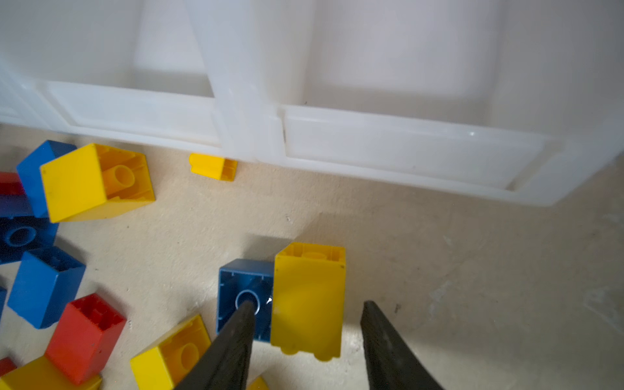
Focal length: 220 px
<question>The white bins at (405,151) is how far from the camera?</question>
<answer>~0.078 m</answer>
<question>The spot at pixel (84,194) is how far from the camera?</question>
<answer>~0.119 m</answer>
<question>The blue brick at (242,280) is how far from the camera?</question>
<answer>~0.118 m</answer>
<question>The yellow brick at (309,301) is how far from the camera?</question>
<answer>~0.092 m</answer>
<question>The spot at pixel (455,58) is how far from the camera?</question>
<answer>~0.112 m</answer>
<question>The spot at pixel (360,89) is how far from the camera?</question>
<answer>~0.119 m</answer>
